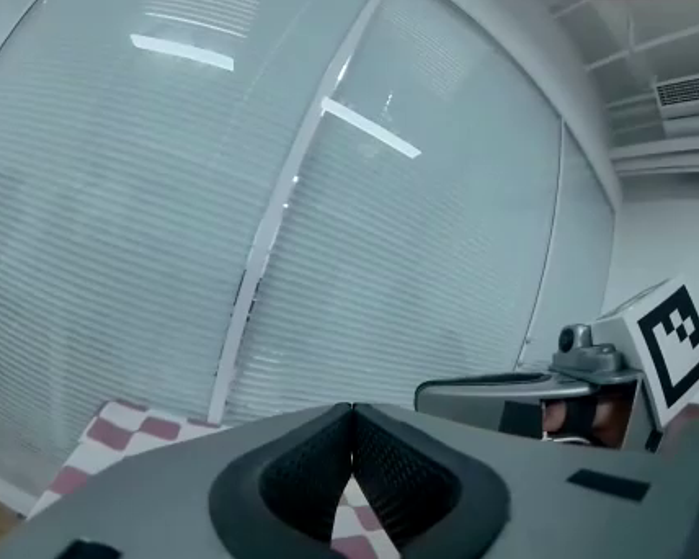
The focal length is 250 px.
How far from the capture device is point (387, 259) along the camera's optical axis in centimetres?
65.9

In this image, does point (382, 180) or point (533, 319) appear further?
point (533, 319)

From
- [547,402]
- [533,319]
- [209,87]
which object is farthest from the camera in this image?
[533,319]

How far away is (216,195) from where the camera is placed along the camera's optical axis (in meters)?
0.49

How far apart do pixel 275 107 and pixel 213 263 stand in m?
0.40

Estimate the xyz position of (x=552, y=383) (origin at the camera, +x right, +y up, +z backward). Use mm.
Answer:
(127, -65, -121)

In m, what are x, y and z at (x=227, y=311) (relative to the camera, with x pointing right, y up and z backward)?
(-0.275, -0.072, -0.521)

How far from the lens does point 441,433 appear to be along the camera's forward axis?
7.4 centimetres

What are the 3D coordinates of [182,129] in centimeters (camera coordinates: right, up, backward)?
(-37.2, 33.5, -43.9)

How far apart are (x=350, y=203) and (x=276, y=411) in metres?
0.57

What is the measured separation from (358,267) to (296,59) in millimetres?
572

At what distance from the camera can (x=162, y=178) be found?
439 millimetres

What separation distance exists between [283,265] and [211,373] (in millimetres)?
309

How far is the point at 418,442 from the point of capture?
0.07 metres

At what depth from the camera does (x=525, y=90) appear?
83.1 cm

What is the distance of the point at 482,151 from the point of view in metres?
0.75

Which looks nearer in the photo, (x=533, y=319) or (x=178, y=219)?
(x=178, y=219)

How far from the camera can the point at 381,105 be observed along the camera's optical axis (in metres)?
0.61

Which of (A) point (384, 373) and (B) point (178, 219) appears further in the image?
(A) point (384, 373)

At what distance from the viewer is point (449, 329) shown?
2.493 feet

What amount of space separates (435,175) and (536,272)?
65.2cm

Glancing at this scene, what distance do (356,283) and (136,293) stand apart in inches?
20.55

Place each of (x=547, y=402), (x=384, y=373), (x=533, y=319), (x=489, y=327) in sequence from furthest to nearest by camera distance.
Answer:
1. (x=533, y=319)
2. (x=489, y=327)
3. (x=384, y=373)
4. (x=547, y=402)
